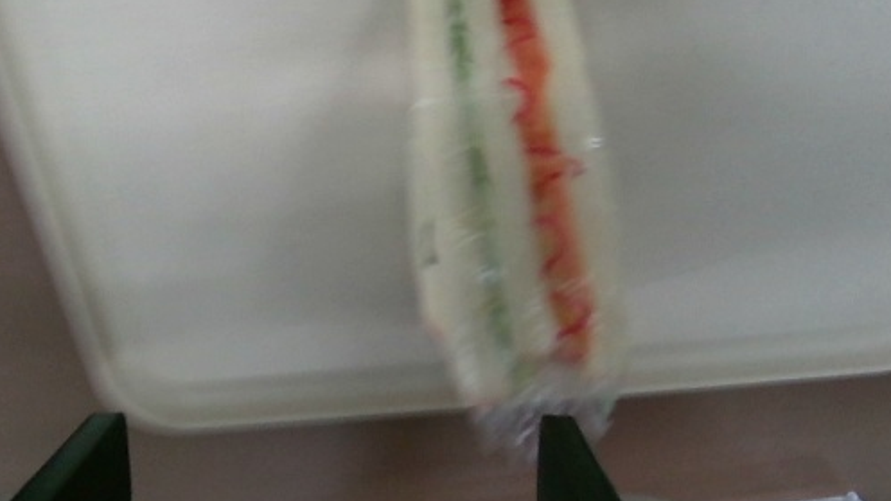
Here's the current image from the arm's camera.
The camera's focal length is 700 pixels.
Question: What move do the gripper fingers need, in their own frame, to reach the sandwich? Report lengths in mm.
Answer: right: 46 millimeters / up: 57 millimeters / forward: 35 millimeters

